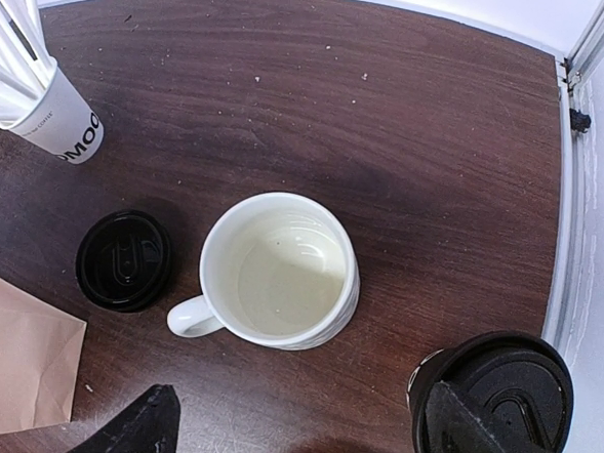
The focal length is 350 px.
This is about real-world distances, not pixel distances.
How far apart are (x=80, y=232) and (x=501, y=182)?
0.42 m

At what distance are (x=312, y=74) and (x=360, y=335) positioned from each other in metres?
0.26

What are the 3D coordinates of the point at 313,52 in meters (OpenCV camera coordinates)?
(0.013, -0.189, 0.347)

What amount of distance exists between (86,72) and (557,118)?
59.9 cm

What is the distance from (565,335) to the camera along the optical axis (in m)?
0.27

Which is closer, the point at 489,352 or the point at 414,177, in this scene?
the point at 489,352

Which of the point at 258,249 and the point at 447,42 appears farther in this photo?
the point at 447,42

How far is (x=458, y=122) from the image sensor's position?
11.85 inches

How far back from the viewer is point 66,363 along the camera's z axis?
258 mm

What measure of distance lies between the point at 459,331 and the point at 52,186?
0.46 m

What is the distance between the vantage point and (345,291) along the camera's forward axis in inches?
7.26

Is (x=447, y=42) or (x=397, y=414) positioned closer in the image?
(x=397, y=414)

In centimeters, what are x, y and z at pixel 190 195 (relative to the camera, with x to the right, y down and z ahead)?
(-10.4, -2.9, 31.2)

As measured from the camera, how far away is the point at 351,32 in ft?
1.15

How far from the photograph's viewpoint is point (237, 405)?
9.89 inches

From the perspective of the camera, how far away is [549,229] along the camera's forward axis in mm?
260

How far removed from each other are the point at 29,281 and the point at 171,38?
13.74 inches

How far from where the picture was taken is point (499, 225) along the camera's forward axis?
268mm

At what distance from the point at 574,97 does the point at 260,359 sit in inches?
18.52

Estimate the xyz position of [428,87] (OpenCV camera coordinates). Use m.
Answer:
(0.127, -0.140, 0.317)

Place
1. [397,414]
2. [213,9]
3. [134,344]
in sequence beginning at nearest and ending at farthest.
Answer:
[397,414]
[134,344]
[213,9]

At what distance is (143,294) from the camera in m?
0.25

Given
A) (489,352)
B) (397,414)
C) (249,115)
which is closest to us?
(489,352)
